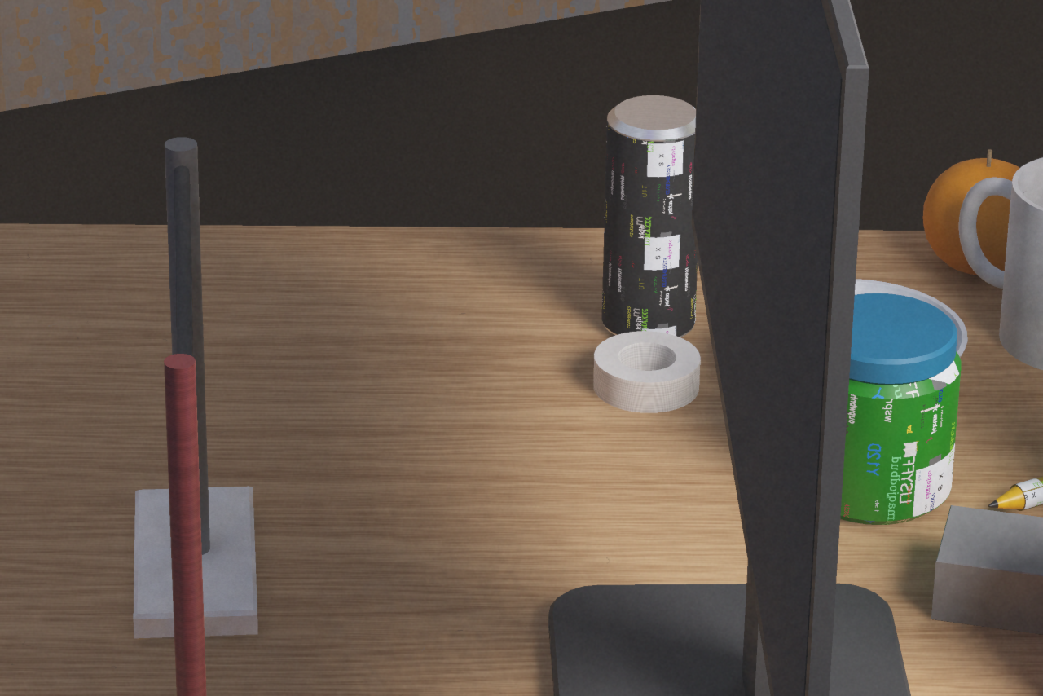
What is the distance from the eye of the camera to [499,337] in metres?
2.09

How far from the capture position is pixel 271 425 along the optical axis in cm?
200.0

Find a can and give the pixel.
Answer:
(649, 218)

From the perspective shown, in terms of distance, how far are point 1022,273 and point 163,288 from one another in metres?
0.49

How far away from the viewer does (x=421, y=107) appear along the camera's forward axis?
4.37m

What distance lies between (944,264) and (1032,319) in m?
0.13

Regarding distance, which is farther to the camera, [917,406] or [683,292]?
[683,292]

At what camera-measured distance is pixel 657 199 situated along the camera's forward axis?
2035 mm

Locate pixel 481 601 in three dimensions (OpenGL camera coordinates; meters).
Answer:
(-0.020, -0.126, -1.849)

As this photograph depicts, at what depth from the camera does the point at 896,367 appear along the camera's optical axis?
187.0 cm

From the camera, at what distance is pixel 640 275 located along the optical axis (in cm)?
205.9

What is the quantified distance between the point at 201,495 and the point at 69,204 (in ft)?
7.65

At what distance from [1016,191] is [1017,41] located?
255.5 cm

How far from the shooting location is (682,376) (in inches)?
79.29

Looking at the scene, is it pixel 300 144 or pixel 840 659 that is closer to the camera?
pixel 840 659

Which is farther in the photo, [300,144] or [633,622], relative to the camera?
[300,144]

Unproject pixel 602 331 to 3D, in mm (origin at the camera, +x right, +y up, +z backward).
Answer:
(46, 9, -2098)

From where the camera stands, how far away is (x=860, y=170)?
1.31m
